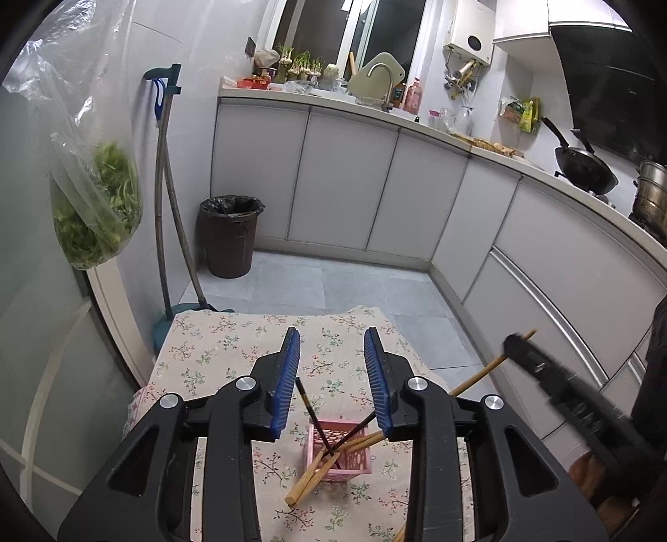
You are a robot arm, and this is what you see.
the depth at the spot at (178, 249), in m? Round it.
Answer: 0.82 meters
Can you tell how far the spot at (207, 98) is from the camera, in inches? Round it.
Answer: 28 inches
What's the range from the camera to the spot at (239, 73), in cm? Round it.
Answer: 96 centimeters
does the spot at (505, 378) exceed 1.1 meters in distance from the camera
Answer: no
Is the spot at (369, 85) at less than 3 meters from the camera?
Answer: yes
